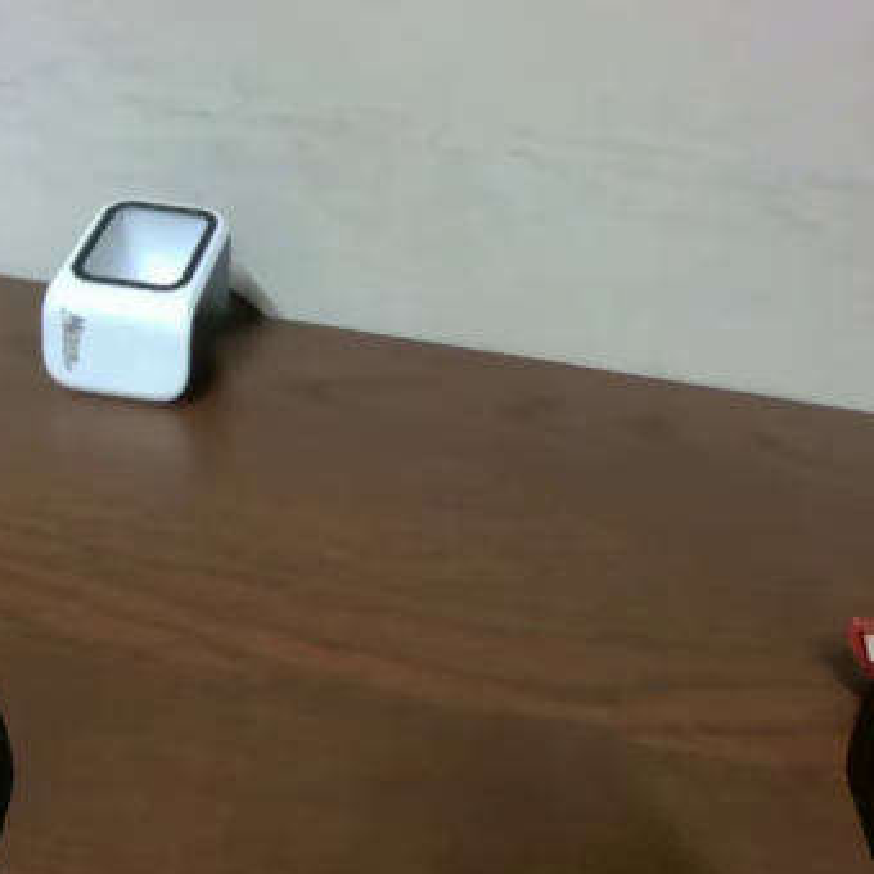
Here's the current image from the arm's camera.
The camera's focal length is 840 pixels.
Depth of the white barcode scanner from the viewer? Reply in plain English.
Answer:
Along the camera's viewing axis, the white barcode scanner is 471 mm out.
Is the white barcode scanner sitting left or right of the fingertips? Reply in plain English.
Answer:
To reach the white barcode scanner, the hand has to go left.
